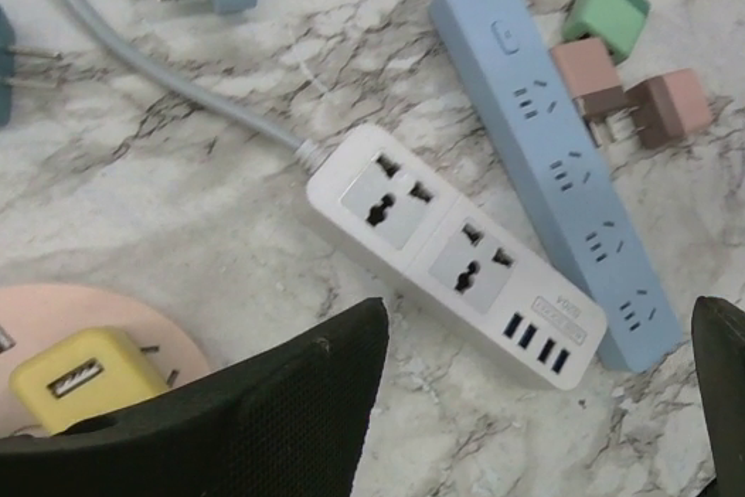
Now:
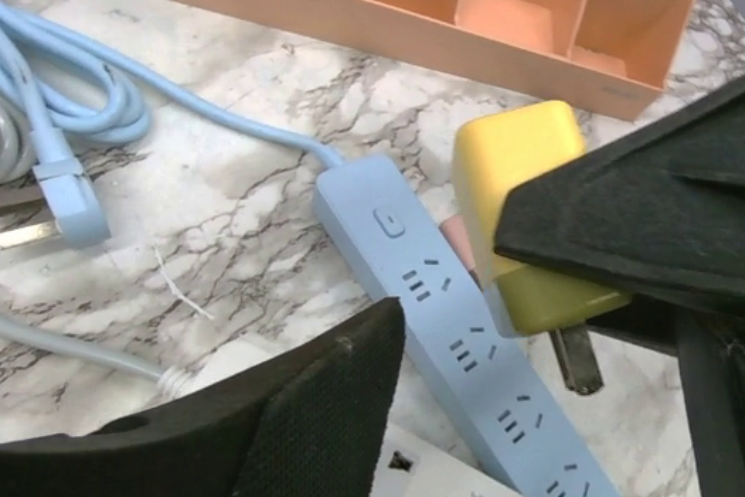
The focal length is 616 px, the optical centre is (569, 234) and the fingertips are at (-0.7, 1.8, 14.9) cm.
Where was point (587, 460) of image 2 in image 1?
[655, 289]
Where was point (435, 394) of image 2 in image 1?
[528, 210]
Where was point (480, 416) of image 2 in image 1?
[571, 233]
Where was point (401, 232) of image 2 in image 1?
[516, 50]
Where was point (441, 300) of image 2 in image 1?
[546, 122]
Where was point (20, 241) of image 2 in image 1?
out of view
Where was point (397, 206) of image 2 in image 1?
[514, 23]
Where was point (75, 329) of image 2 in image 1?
[222, 90]
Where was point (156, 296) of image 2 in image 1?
[289, 73]
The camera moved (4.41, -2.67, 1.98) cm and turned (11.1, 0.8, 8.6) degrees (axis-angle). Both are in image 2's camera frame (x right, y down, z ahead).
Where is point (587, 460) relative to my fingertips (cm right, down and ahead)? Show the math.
Same point in image 1: (655, 289)
Lens distortion: small
Corrected for the turn = (655, 289) rotated by (-11.1, -0.8, -8.6) degrees = (666, 399)
Disparity in x = 666 - 587 = 79 px
Pixels from centre = 666 - 569 = 97 px
Depth = (focal length * move right - pixels from centre * move ahead) / disparity = (616 * 4.41 - 97 * 1.98) / 79 = (2716.56 - 192.06) / 79 = 2524.5 / 79 = 32.0 cm
Right of the camera = (x - centre x) * depth / focal length = (587 - 569) * 32.0 / 616 = 0.9 cm
Down from the camera = (y - centre y) * depth / focal length = (460 - 234) * 32.0 / 616 = 11.7 cm
From the fingertips = (right, down, depth) - fingertips = (0.9, 11.7, 32.0) - (-0.7, 1.8, 14.9) = (1.6, 9.9, 17.1) cm
Would closing now pinch that exact spot? no
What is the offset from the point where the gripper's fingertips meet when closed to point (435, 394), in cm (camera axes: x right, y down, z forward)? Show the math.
Same point in image 1: (528, 210)
Lens distortion: small
Corrected for the turn = (528, 210) rotated by (-11.1, -0.8, -8.6) degrees = (525, 337)
Disparity in x = 525 - 435 = 90 px
Pixels from centre = 525 - 569 = -44 px
Depth = (focal length * move right - pixels from centre * move ahead) / disparity = (616 * 4.41 - (-44) * 1.98) / 90 = (2716.56 - (-87.12)) / 90 = 2803.68 / 90 = 31.2 cm
Right of the camera = (x - centre x) * depth / focal length = (435 - 569) * 31.2 / 616 = -6.8 cm
Down from the camera = (y - centre y) * depth / focal length = (394 - 234) * 31.2 / 616 = 8.1 cm
From the fingertips = (right, down, depth) - fingertips = (-6.8, 8.1, 31.2) - (-0.7, 1.8, 14.9) = (-6.1, 6.3, 16.3) cm
Would closing now pinch that exact spot? no
